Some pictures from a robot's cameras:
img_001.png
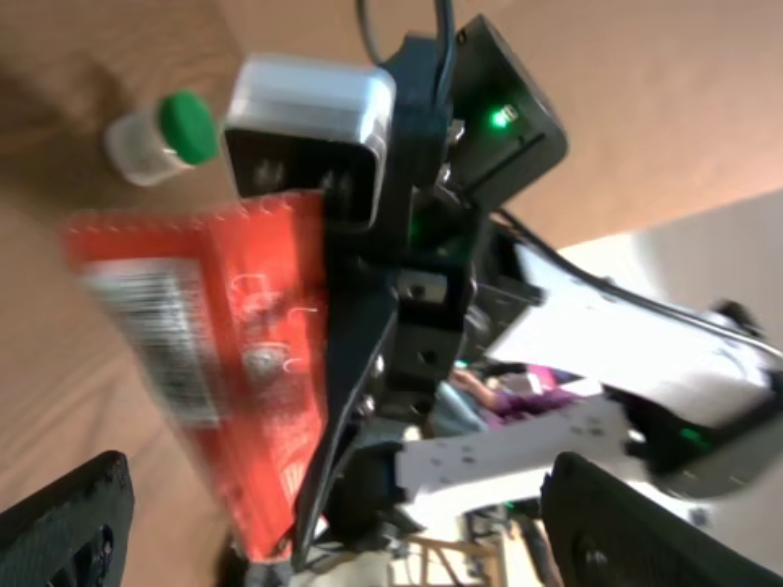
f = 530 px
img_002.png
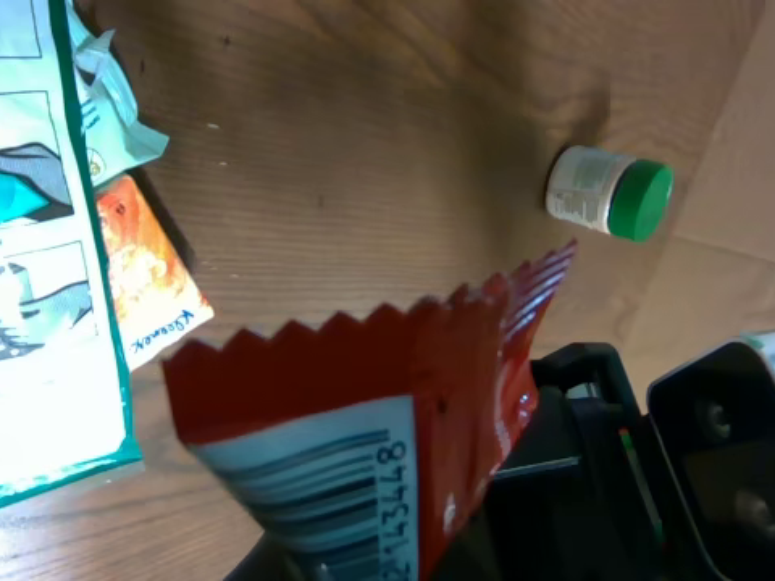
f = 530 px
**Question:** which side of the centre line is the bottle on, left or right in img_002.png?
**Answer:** right

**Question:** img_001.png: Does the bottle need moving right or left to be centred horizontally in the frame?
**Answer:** right

